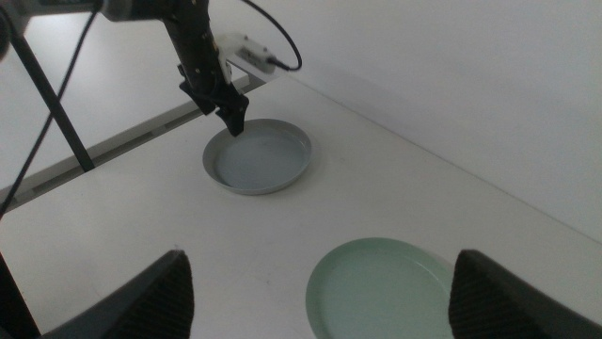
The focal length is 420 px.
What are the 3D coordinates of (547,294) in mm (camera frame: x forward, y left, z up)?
(514, -297, -151)

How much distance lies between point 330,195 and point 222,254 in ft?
0.598

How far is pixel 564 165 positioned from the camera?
1.762 ft

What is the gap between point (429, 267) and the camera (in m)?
0.546

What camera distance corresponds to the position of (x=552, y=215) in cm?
58.8

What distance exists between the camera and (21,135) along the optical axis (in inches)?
31.31

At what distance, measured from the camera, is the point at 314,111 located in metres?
0.796

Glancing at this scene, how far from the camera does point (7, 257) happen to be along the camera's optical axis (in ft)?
1.967

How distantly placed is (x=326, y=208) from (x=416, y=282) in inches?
6.48

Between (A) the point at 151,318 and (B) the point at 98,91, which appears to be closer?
(A) the point at 151,318

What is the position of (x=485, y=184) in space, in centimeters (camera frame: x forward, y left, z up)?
(64.1, -27.7, -2.3)

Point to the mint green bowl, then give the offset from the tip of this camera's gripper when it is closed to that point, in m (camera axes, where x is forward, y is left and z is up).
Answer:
[386, 282], offset (0.418, -0.100, -0.111)

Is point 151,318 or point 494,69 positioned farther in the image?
point 494,69

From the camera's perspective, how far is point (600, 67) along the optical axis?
0.453m

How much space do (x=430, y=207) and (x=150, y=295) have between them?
0.572m

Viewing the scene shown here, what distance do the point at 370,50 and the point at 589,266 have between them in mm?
432

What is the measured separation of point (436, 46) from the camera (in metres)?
0.597

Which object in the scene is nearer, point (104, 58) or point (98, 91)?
point (98, 91)

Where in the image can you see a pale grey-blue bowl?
(259, 154)
